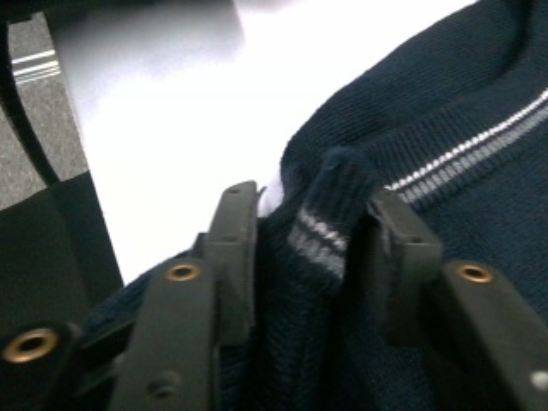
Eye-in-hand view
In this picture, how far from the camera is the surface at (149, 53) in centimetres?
~14.0 cm.
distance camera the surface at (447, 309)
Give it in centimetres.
~6.3 cm.
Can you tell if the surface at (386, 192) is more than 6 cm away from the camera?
Yes.
